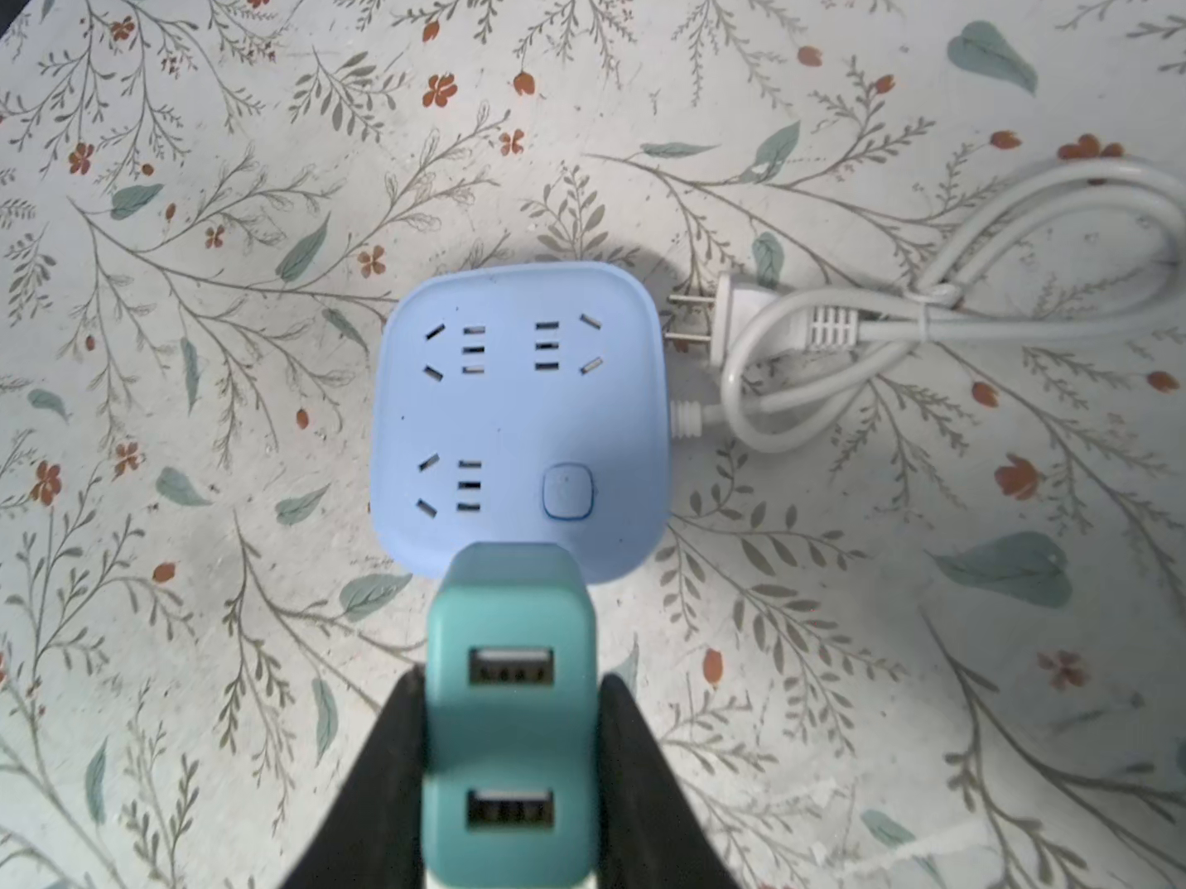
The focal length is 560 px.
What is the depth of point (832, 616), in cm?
17.1
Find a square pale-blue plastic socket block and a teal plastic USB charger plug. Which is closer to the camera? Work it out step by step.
Square pale-blue plastic socket block: pixel (515, 410), depth ≈ 18.0 cm
Teal plastic USB charger plug: pixel (511, 617), depth ≈ 8.3 cm
Comparison: 8.3 < 18.0
Closer to the camera: teal plastic USB charger plug
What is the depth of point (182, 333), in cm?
25.9
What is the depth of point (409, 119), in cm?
25.1
